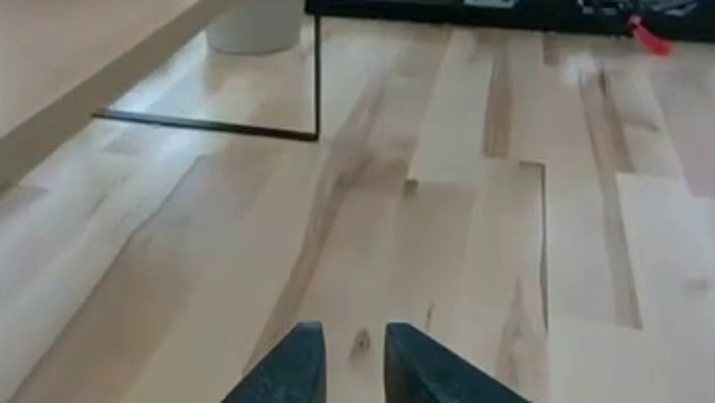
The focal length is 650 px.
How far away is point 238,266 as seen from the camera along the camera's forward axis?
13.74 inches

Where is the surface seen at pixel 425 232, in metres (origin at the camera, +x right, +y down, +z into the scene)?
(0.038, 0.018, 0.382)

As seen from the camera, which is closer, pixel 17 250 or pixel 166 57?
pixel 166 57

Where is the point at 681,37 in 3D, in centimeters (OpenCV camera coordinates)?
(30.9, -15.6, 66.4)

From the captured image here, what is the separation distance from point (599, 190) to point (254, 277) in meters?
0.227

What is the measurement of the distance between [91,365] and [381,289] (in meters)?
0.147

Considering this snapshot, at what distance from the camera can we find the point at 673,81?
1.900 feet

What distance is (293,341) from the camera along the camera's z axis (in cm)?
9.6

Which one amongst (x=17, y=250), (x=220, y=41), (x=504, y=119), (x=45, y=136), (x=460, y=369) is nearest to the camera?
(x=460, y=369)

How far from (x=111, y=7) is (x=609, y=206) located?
0.305 m

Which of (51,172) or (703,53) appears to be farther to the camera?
(703,53)

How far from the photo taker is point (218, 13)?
279 millimetres

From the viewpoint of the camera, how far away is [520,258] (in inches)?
14.35

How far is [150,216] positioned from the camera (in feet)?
1.273

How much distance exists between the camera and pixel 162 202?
1.317 ft

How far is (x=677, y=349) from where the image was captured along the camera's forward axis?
1.018ft

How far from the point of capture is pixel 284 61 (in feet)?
1.984

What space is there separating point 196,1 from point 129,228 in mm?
167

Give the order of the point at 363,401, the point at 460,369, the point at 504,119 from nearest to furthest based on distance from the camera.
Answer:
1. the point at 460,369
2. the point at 363,401
3. the point at 504,119

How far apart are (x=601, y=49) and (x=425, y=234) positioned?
1.188 feet

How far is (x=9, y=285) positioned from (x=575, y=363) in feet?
0.941

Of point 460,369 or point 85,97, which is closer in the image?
point 460,369

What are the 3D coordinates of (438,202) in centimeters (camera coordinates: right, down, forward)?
(4.8, 0.1, 41.0)
